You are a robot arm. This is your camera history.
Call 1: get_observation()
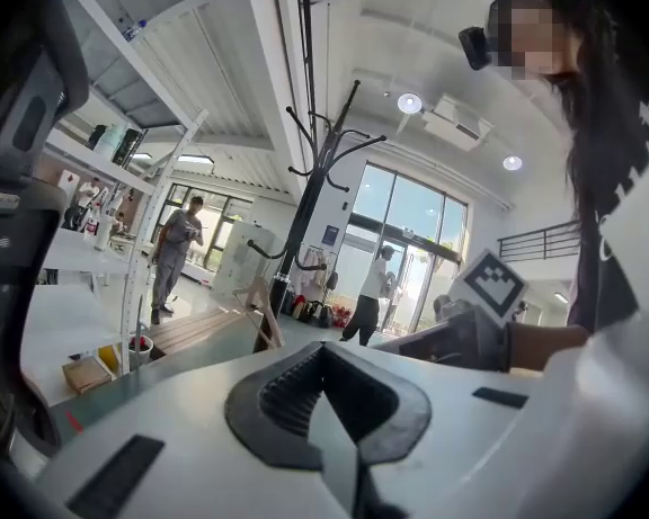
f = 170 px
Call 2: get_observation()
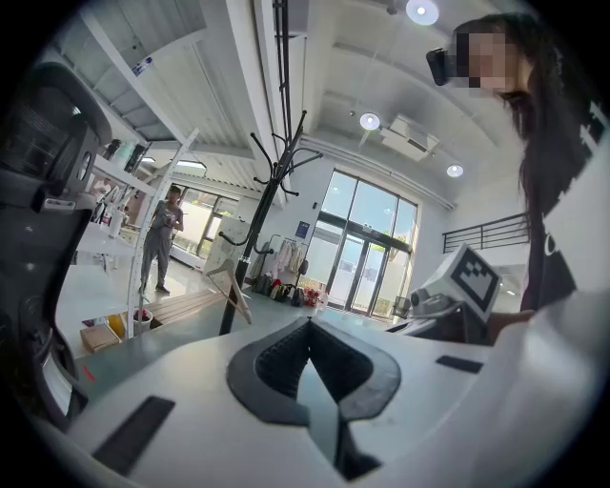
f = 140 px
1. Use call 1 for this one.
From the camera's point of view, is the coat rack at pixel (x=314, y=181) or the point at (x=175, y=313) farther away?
point at (x=175, y=313)
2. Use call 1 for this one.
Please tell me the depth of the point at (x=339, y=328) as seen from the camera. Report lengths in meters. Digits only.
3.47
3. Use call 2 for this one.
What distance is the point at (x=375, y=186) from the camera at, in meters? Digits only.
4.65
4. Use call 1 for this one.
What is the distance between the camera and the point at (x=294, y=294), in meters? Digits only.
3.43
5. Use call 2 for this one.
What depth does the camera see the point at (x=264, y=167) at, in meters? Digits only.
2.30
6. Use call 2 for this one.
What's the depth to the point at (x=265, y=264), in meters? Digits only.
3.61
